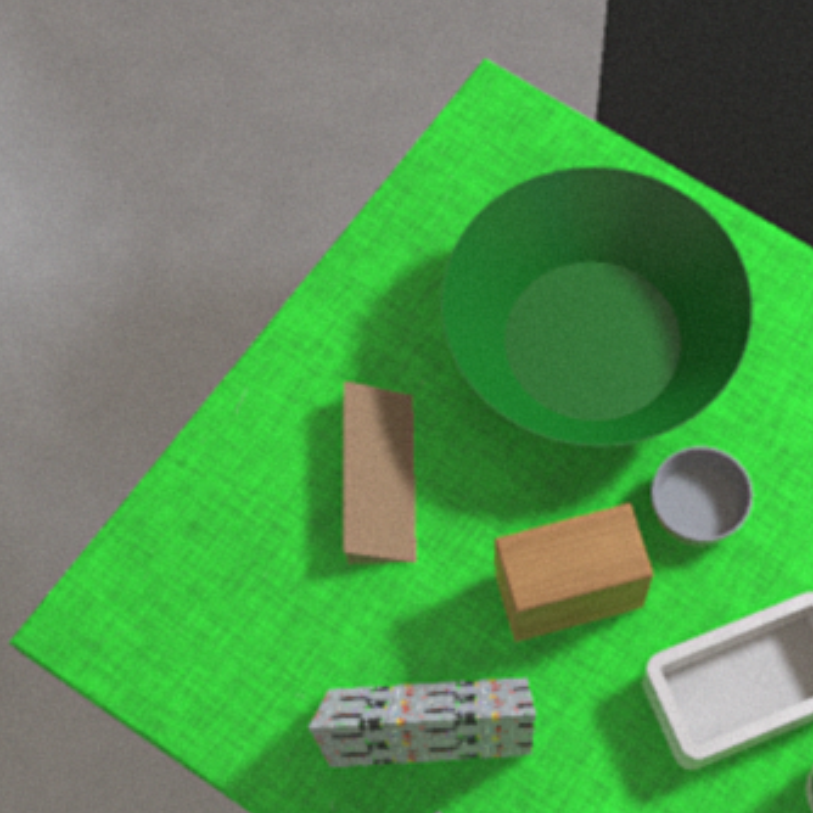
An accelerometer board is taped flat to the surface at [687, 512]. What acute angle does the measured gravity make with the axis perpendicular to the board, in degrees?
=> 0 deg
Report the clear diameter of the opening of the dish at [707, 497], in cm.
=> 6.3 centimeters
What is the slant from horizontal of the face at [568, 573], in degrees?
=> 0 deg
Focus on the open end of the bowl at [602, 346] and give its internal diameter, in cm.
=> 20.2 centimeters
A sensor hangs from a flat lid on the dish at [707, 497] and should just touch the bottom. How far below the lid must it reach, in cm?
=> 2.3 centimeters
